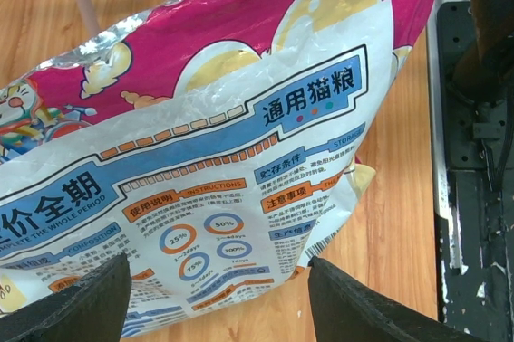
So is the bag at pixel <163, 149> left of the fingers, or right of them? Hmm, left.
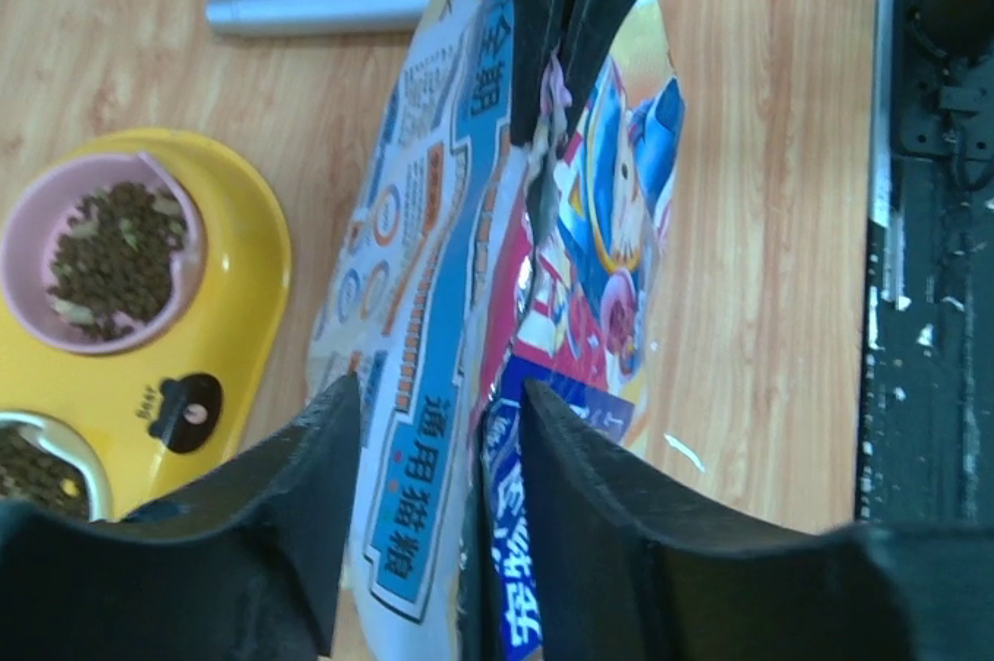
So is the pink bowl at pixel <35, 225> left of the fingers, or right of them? Hmm, left.
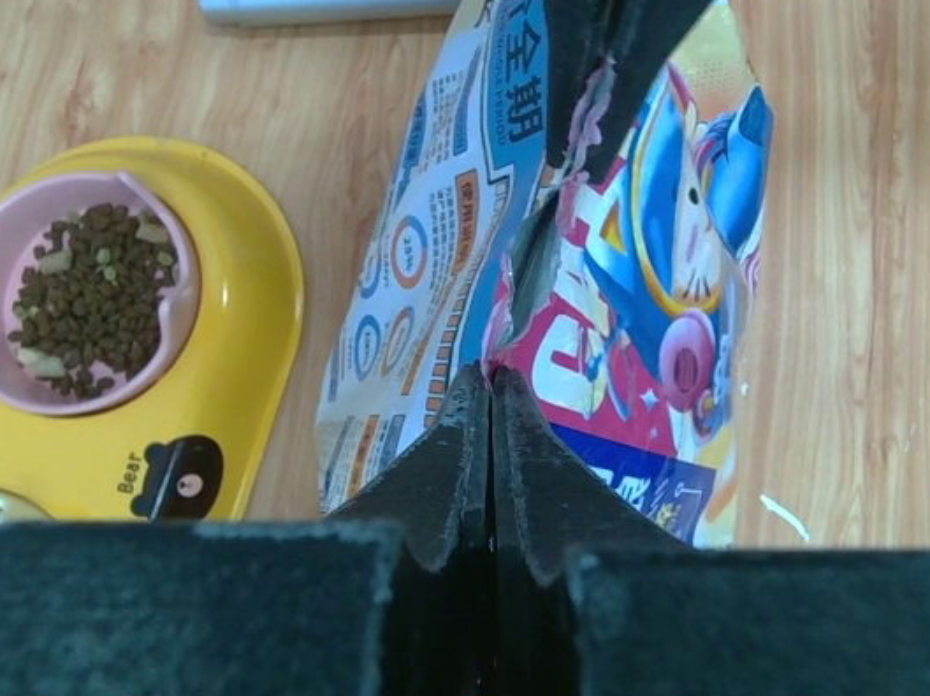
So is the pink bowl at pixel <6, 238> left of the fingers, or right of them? Hmm, left.
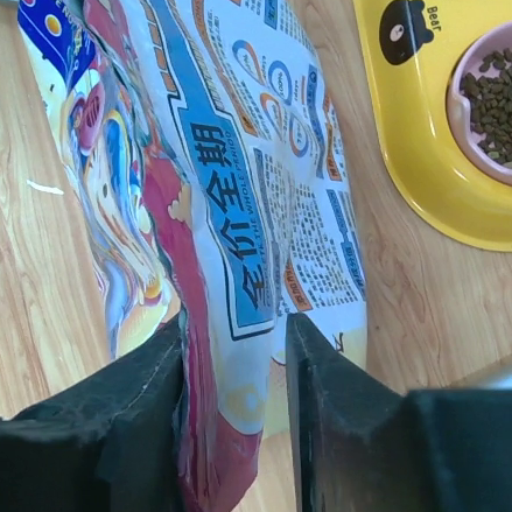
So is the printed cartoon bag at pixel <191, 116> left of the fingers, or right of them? Hmm, left.
